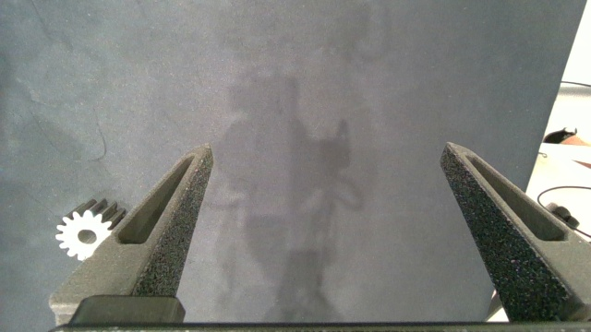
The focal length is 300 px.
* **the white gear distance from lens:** 265 millimeters
